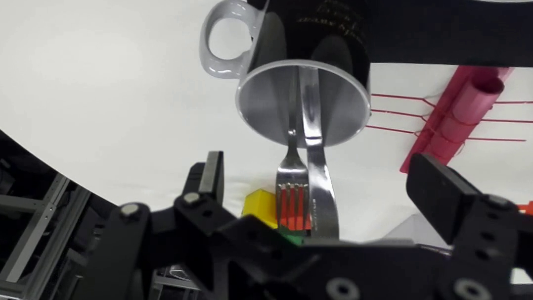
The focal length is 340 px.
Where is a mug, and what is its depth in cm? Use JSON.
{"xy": [306, 29], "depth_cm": 20.8}
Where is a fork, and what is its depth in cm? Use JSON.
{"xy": [291, 178], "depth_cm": 24.8}
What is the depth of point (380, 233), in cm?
62.9
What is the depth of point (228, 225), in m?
0.097
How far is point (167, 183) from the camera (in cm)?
60.6
